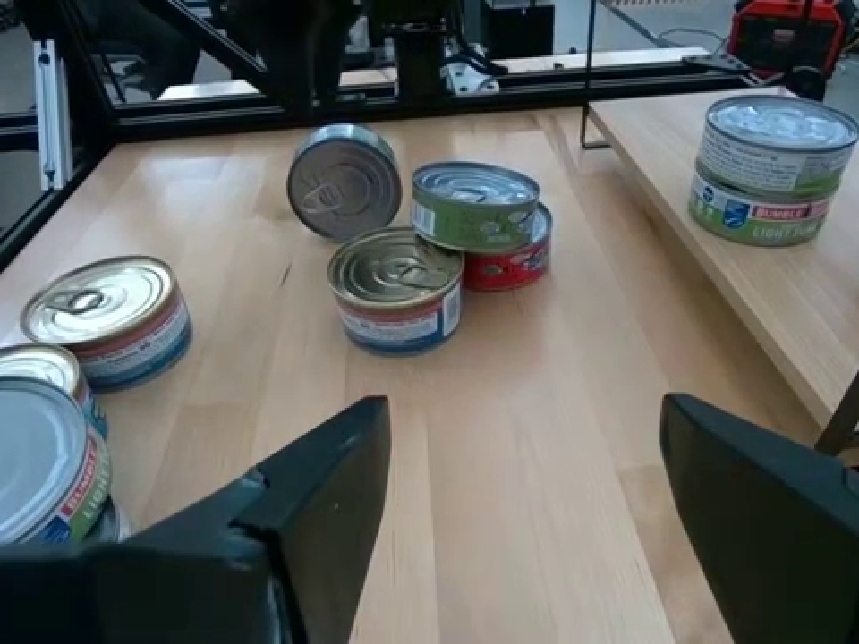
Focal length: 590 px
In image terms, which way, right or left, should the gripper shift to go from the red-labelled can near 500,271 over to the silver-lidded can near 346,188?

left

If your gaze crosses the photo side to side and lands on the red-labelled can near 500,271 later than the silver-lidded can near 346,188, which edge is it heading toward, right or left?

right

